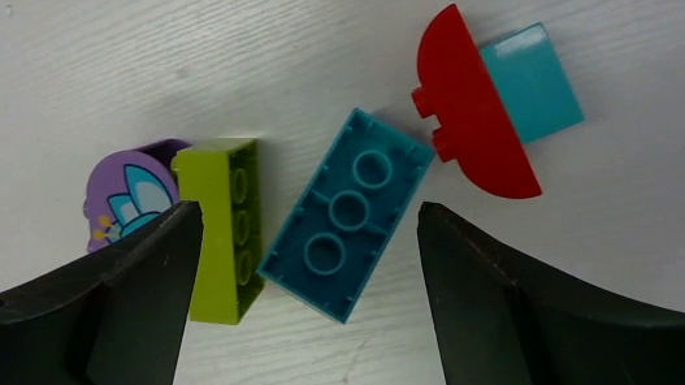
Q: Scanning the image from right to left, is the teal brick at (347, 212) passed before the red half-round at (468, 106)?
A: No
Q: Would the left-right distance between the red half-round at (468, 106) and the lime brick at (222, 224) start shrinking if the red half-round at (468, 106) rolled toward the right of the picture?
A: No
Q: To stop the teal brick at (347, 212) from being pushed sideways into the lime brick at (222, 224), which side of the teal brick at (347, 212) should a stopper go on, right or left, as the camera sees it?
A: Left
